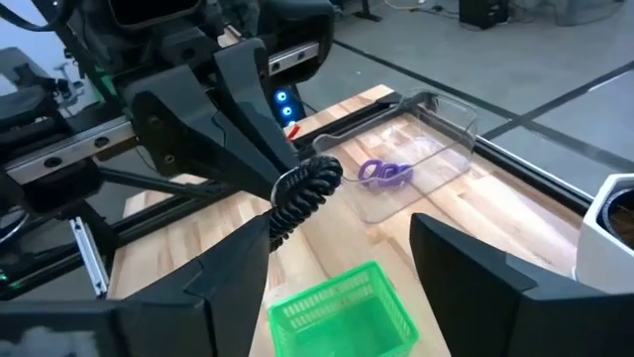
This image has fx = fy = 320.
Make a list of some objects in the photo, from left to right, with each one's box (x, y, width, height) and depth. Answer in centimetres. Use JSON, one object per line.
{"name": "green plastic basket", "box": [268, 262, 151, 95], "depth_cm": 42.6}
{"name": "clear plastic container", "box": [313, 91, 163, 132], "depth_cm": 64.6}
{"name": "white pot", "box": [573, 174, 61, 120], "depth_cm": 28.3}

